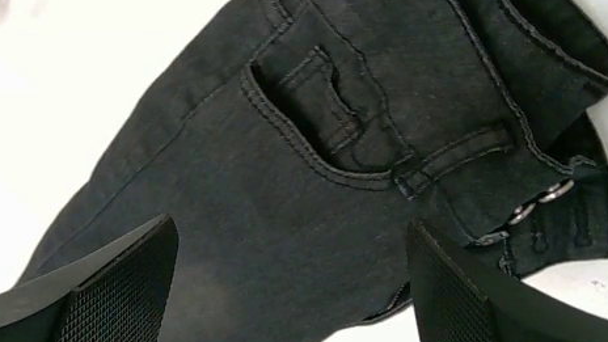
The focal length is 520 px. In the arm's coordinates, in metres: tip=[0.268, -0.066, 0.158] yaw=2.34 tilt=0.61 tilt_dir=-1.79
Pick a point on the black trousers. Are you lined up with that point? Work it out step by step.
Black trousers: at (405, 70)
Where the gripper would land if lowered vertically: (378, 124)
Offset right in the image ~ 0.011 m
Offset up in the image ~ 0.026 m
Image right, in the arm's axes = (cos(yaw), sin(yaw)) = (cos(2.34), sin(2.34)) = (-0.696, 0.718)
Image up, in the arm's axes = (-sin(yaw), cos(yaw)) = (-0.718, -0.696)
Move = offset right * image right + offset up * image up = 0.011 * (-0.696, 0.718) + 0.026 * (-0.718, -0.696) = (-0.026, -0.010) m
Target = tip + move = (0.268, -0.066) + (-0.026, -0.010) = (0.242, -0.076) m
Length of the move = sqrt((-0.026)**2 + (-0.010)**2) = 0.028 m
Lined up (within 0.02 m)? 0.028 >= 0.02, so no
